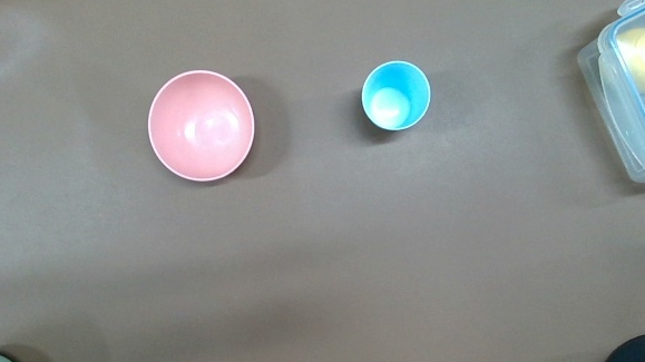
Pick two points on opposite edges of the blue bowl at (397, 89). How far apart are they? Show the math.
True span ≈ 8.6 cm
Edges: (396, 61), (396, 129)
Apparent span = 129 - 61 = 68 px
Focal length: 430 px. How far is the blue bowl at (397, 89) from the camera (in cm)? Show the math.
Depth = focal length · true span / apparent span = 430 · 8.6 / 68 = 54.4 cm
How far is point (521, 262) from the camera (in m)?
0.573
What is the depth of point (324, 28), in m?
0.555
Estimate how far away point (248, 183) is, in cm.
58.7
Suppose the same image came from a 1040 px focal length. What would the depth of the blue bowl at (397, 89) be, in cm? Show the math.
Depth = focal length · true span / apparent span = 1040 · 8.6 / 68 = 131.5 cm
